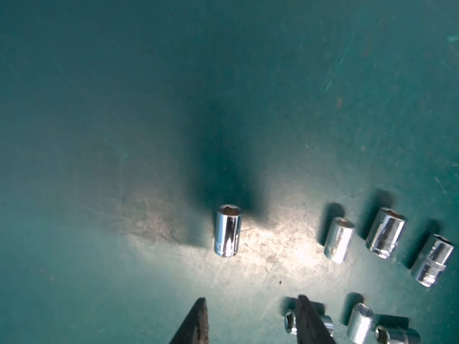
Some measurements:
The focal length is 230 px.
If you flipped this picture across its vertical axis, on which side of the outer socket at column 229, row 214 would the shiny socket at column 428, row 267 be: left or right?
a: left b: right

a

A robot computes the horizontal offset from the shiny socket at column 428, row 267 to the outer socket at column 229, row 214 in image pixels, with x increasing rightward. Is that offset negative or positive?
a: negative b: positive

a

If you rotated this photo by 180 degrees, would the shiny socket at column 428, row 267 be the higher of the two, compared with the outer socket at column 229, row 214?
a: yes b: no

a

